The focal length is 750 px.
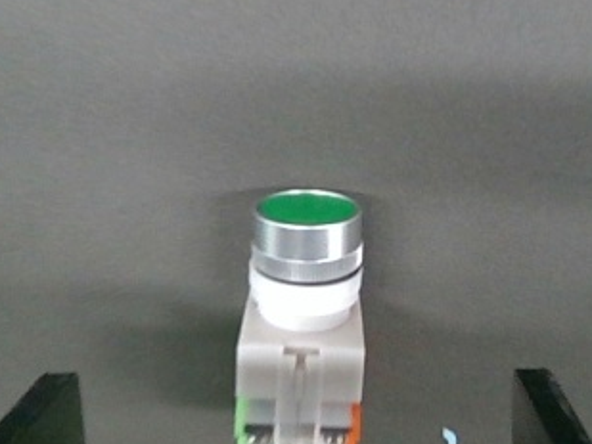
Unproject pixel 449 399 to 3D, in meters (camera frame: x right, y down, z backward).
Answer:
(0.045, 0.051, -0.220)

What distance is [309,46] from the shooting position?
0.612 feet

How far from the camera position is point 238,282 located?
20.9cm

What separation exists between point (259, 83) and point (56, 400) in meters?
0.09

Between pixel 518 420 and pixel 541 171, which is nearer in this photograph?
pixel 518 420

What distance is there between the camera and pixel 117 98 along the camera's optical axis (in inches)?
7.60

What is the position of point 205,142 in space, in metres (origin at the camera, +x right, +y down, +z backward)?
(-0.023, -0.021, -0.196)

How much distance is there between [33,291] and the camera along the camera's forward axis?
0.21 m

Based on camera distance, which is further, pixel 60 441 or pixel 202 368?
pixel 202 368

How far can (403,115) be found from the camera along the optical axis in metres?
0.19

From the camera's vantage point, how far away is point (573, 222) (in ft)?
0.66

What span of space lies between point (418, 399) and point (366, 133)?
81mm

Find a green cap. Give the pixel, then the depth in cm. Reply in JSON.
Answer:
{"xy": [307, 211], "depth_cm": 18.4}

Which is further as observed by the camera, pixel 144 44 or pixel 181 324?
pixel 181 324

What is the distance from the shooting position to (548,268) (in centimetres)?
20.5

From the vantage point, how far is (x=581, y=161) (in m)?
0.19

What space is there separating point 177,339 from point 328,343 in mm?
56

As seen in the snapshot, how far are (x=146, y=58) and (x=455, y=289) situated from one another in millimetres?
104
